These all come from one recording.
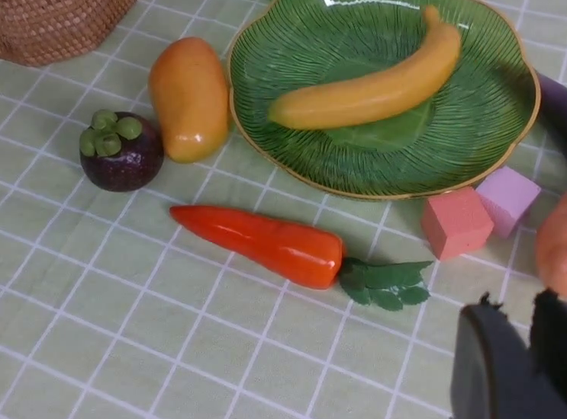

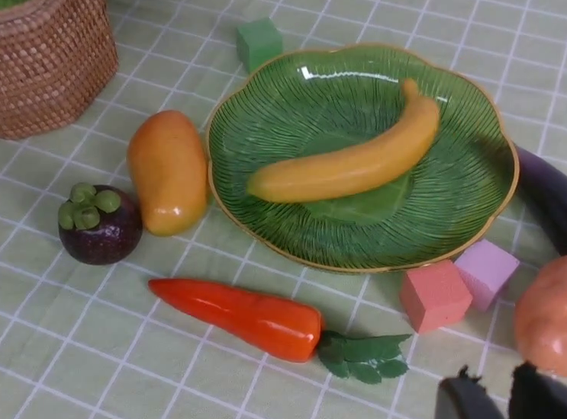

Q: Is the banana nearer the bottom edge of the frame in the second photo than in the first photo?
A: yes
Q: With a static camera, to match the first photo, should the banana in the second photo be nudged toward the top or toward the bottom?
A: toward the top
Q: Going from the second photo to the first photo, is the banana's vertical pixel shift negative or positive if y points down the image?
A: negative
